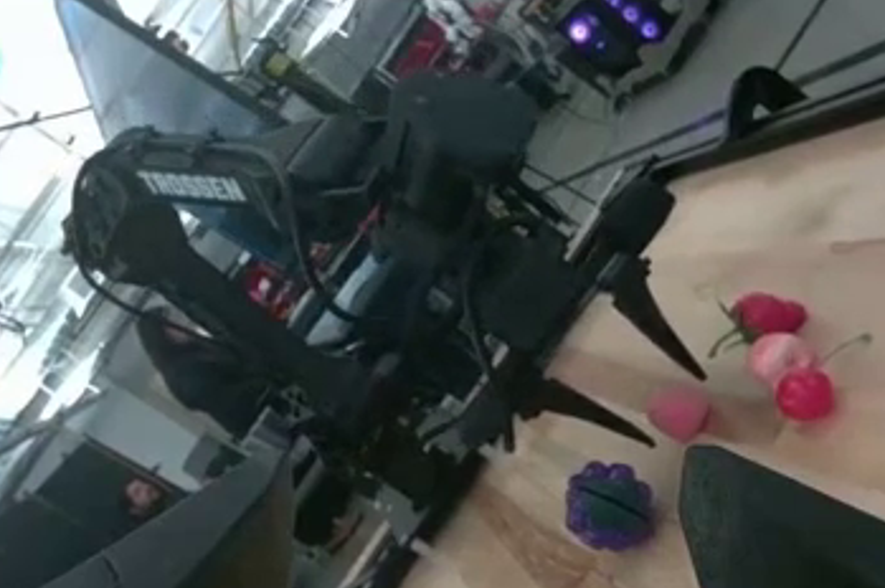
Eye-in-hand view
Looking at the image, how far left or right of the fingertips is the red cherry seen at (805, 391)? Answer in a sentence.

The off-center distance of the red cherry seen at (805, 391) from the gripper centerline is 0.169 m right.

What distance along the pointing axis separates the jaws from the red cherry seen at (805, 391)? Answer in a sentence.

Measured along the approach axis, the fingertips are short of the red cherry seen at (805, 391) by 0.249 m.

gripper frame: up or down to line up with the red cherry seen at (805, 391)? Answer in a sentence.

To aim directly at the red cherry seen at (805, 391), the end effector must shift, in its own frame, down.

